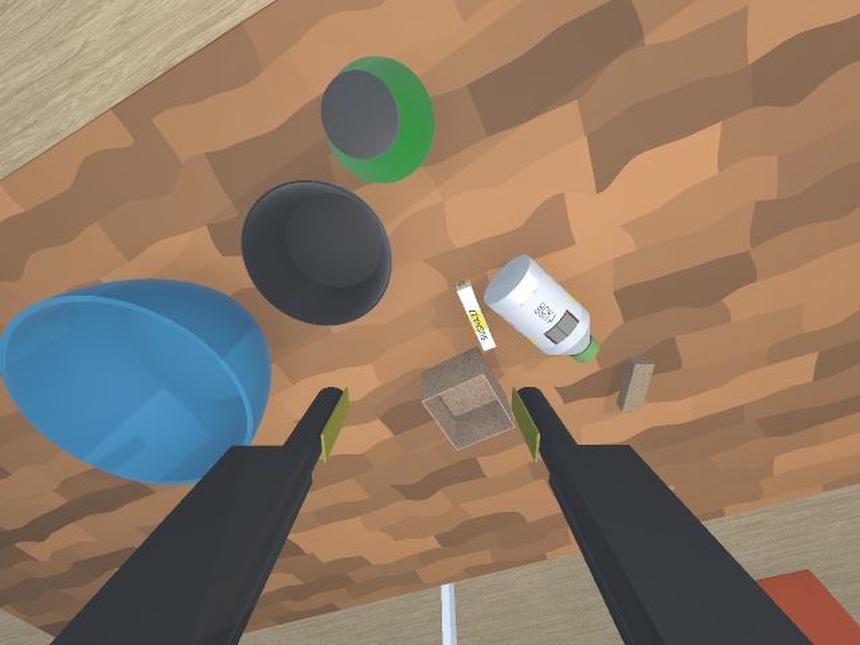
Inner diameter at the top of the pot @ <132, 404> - 20 cm
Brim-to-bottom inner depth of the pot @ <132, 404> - 10 cm
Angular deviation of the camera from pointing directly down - 27 degrees
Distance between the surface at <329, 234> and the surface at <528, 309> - 20 cm
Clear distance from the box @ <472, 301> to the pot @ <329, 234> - 7 cm
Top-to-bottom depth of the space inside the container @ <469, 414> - 5 cm
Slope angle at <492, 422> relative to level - 90 degrees
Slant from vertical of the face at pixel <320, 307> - 14 degrees
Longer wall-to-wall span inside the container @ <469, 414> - 8 cm
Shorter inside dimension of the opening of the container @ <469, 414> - 7 cm
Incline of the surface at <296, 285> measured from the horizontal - 73 degrees
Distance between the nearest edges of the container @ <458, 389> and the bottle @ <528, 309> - 5 cm
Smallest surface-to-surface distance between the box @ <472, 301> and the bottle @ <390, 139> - 12 cm
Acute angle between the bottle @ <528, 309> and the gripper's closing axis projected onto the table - 41 degrees
